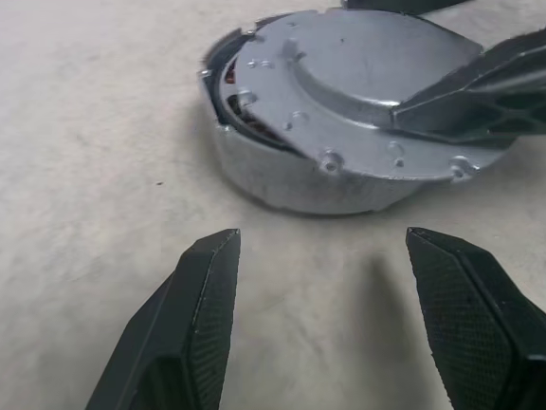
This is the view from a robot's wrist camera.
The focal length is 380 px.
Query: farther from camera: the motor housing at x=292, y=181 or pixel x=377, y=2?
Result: pixel x=377, y=2
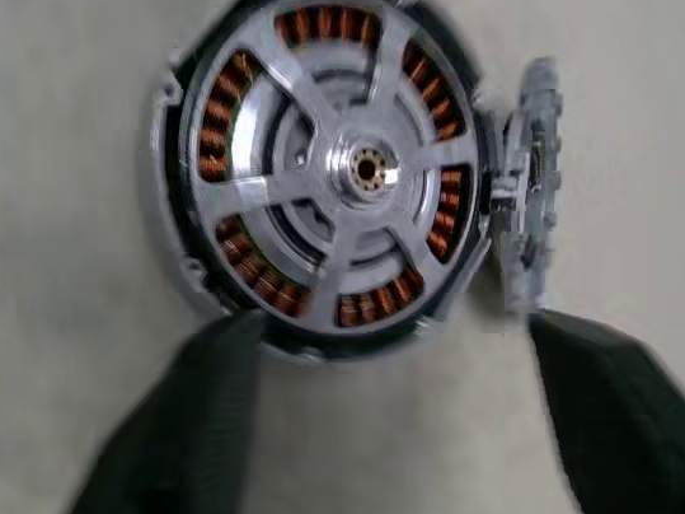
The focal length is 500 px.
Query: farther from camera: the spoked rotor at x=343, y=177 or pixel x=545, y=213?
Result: pixel x=545, y=213
